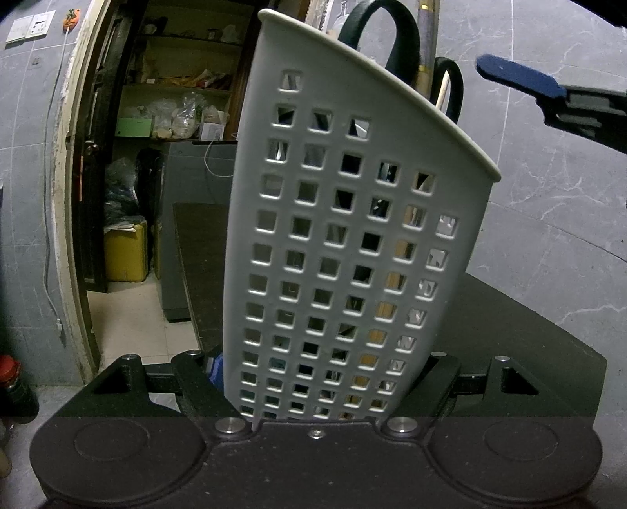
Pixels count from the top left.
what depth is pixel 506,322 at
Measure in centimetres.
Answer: 35.1cm
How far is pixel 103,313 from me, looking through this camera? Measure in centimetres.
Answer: 129.4cm
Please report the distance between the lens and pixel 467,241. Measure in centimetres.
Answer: 7.8cm
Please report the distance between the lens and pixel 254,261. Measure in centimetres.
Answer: 8.5cm
